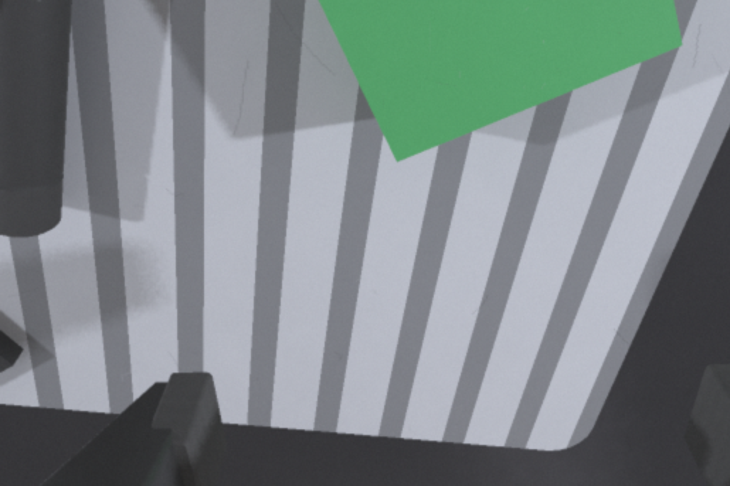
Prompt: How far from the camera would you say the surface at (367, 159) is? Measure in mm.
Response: Around 163mm.

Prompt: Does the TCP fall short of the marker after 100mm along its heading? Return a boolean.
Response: false

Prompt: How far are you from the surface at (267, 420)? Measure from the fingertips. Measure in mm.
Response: roughly 121mm

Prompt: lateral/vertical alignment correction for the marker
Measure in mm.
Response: It needs 80mm left and 46mm up.

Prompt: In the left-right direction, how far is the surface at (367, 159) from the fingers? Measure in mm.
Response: 16mm left, roughly.

